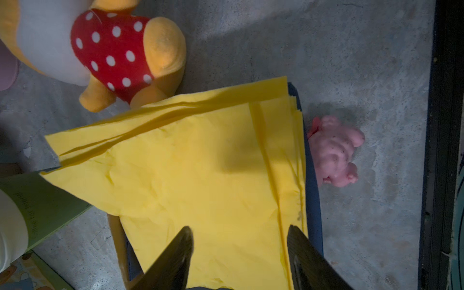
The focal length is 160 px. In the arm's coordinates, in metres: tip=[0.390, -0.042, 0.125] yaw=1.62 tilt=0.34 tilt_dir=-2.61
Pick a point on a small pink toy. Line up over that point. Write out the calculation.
Small pink toy: at (334, 139)
Where the gripper would land: (244, 201)
Error right in the picture: about 0.079 m
Error up in the picture: about 0.042 m
Picture right, in the arm's axes = (cos(yaw), sin(yaw)) = (cos(1.62), sin(1.62)) = (-0.049, 0.999)
Picture up, in the arm's axes = (-sin(yaw), cos(yaw)) = (-0.999, -0.049)
Move = error right * picture right + error up * picture up = 0.079 * (-0.049, 0.999) + 0.042 * (-0.999, -0.049) = (-0.046, 0.077) m
Goal = tip + move = (0.390, -0.042) + (-0.046, 0.077) = (0.344, 0.035) m
Length of the move = sqrt((-0.046)^2 + 0.077^2) = 0.090 m
Lined up already (within 0.02 m)? 0.090 >= 0.02, so no
